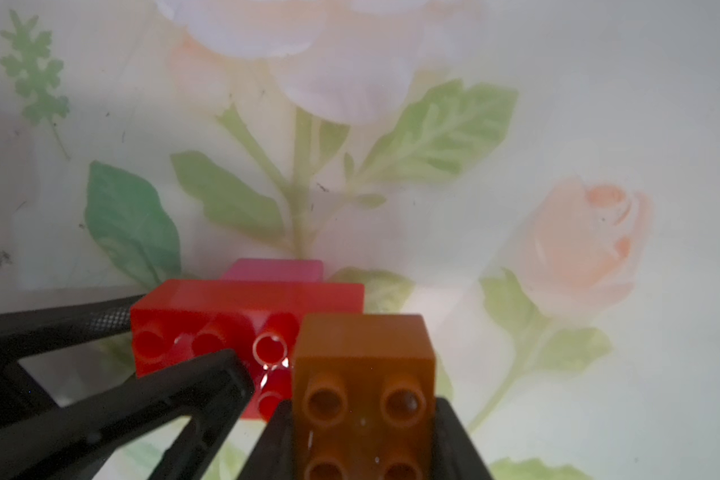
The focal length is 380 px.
Q: how to center the jaws on the orange-brown brick near (365, 358)? left or right, up or down, how much
A: Jog 0.0 in to the right and 0.9 in up.
Q: For this image, determine the depth of the orange-brown brick near (365, 358).
A: Depth: 3.2 in.
